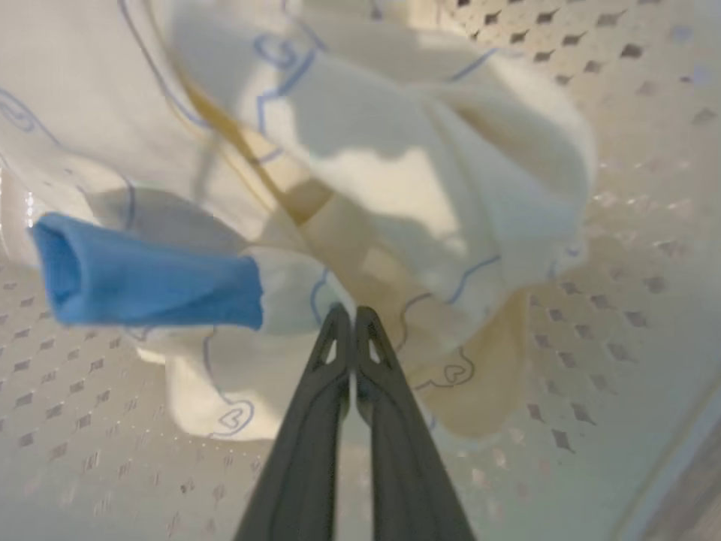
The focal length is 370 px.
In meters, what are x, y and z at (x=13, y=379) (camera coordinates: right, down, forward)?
(-0.143, 0.045, 0.145)

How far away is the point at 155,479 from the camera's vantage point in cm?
14.2

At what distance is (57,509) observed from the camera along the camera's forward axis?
4.74 inches

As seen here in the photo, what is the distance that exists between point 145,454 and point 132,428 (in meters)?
0.01

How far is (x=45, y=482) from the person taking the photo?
0.12 meters

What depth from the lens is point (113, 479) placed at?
0.14 metres

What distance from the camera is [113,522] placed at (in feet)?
0.41

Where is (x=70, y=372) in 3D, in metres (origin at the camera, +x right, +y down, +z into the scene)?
(-0.130, 0.046, 0.160)

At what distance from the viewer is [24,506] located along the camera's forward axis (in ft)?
0.38

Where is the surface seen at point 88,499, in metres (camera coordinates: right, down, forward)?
(-0.097, 0.082, 0.127)

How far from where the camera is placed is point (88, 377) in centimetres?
16.3

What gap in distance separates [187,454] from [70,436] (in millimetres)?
45

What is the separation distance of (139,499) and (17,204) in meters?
0.14

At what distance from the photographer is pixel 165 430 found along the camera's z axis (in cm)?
16.1

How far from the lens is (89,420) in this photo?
0.489 feet
